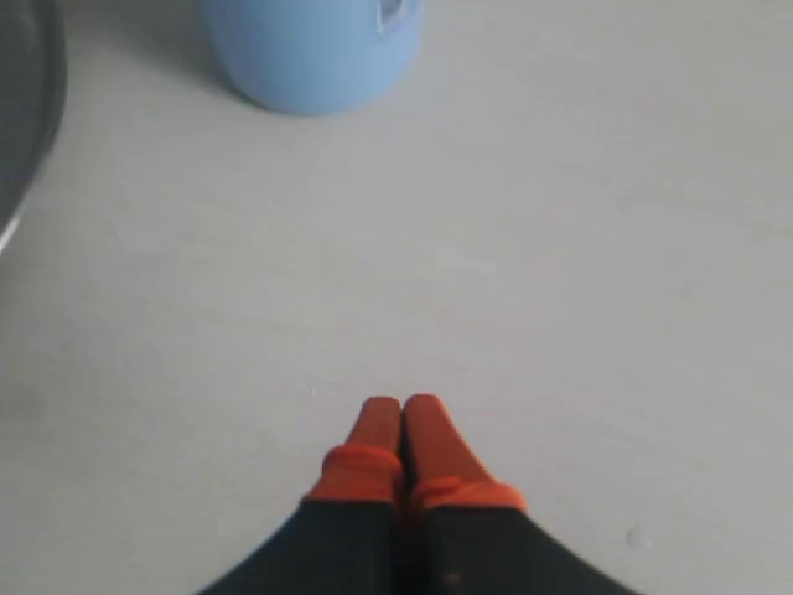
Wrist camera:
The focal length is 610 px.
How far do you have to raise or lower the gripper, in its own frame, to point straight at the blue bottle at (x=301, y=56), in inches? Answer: up by 2.8 inches
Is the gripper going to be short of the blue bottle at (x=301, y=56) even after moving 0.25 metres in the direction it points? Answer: no
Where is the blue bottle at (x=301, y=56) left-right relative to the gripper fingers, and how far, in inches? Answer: left by 1.2 inches
